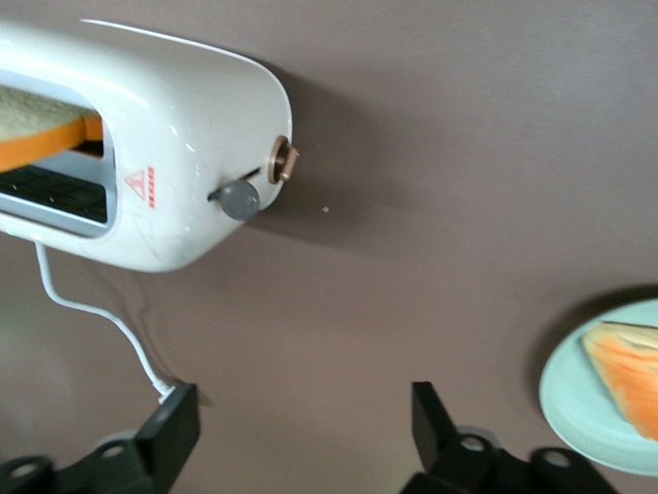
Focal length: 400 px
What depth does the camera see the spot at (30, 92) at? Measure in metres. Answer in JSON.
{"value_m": 0.217}
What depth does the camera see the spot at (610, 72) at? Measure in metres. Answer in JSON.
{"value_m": 0.284}
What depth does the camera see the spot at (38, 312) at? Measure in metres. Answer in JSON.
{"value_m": 0.530}
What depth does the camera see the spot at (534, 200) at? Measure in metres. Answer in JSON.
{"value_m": 0.331}
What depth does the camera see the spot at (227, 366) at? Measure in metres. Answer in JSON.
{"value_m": 0.490}
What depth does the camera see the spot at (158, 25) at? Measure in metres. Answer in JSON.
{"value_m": 0.343}
